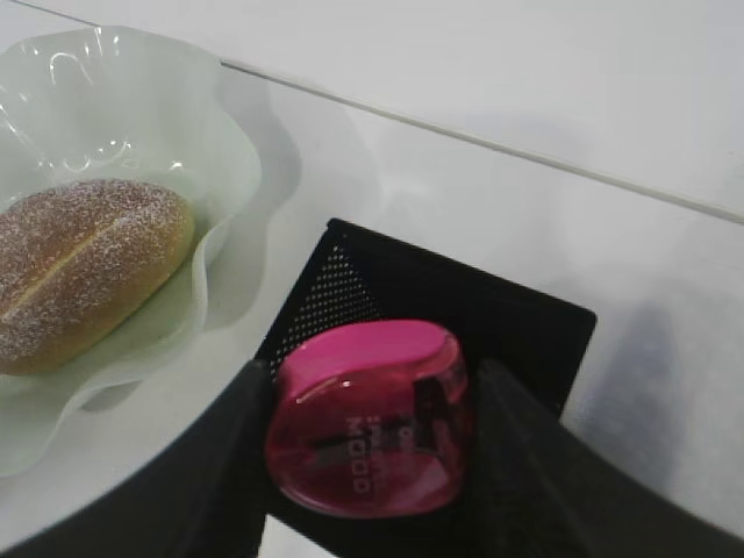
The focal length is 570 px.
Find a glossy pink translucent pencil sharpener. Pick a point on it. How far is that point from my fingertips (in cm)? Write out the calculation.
Where the fingertips would meet: at (368, 376), depth ≈ 12.1 cm
Glossy pink translucent pencil sharpener: at (370, 429), depth ≈ 10.7 cm
Forward = object depth - fingertip depth = 10.7 - 12.1 = -1.4 cm
Right of the fingertips ≈ 0.0 cm
Down from the fingertips ≈ 0.7 cm
Total distance = √(forward² + right² + down²) = √((-1.4)² + 0.0² + 0.7²) = 1.6 cm
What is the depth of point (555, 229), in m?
0.255
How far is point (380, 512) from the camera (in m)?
0.113
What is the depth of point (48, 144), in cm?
32.0
